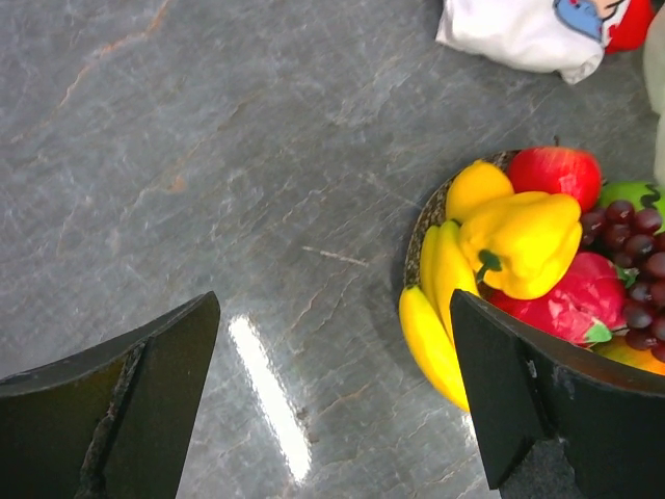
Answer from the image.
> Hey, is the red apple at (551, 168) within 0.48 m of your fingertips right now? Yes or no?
Yes.
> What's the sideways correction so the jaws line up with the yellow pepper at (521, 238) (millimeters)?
Right by 130 mm.
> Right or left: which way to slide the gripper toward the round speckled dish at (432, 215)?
Right.
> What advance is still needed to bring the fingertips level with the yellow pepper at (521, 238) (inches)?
4.2 in.
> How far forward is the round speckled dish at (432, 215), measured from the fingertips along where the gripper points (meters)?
0.201 m.
